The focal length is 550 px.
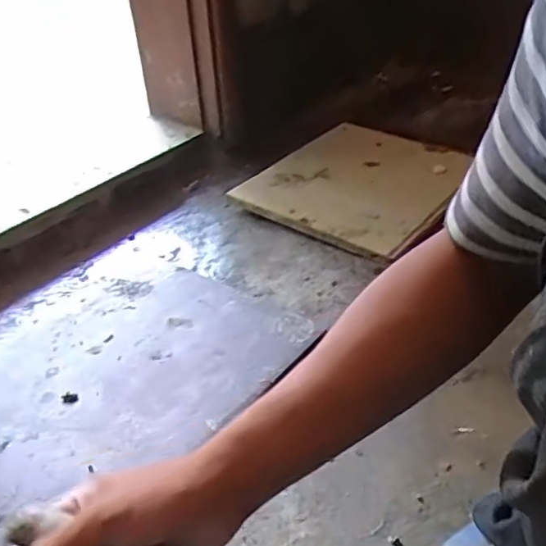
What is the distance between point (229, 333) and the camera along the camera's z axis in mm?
769

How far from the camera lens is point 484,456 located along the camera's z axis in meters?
0.622

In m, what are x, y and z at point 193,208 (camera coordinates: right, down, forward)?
(-0.160, -0.129, 1.113)

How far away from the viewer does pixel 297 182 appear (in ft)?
3.652

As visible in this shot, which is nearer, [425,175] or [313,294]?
[313,294]

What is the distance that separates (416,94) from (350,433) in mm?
1418

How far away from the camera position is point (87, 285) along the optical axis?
90.9 cm

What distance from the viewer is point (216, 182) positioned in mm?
1188

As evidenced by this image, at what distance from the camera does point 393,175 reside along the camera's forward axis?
1.123 m

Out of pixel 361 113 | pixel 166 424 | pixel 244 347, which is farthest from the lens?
pixel 361 113

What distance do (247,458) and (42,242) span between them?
2.560 feet

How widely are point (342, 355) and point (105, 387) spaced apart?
44.0 centimetres

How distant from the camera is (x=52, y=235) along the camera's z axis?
99.4 centimetres

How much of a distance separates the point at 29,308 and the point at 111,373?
0.255 m

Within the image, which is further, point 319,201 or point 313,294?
point 319,201

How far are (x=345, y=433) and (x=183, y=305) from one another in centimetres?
50.5

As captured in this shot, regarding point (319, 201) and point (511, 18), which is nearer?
point (319, 201)

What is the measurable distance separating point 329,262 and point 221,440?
2.036ft

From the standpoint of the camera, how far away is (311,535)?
54.6 cm

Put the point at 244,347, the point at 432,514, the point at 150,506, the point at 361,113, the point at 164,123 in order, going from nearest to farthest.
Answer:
the point at 150,506 < the point at 432,514 < the point at 244,347 < the point at 164,123 < the point at 361,113

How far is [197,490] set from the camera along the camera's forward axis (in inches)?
12.54

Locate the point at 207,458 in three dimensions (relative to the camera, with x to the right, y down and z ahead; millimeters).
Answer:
(-40, 112, 328)

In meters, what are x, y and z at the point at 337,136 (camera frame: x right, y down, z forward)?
(0.147, -0.313, 1.298)
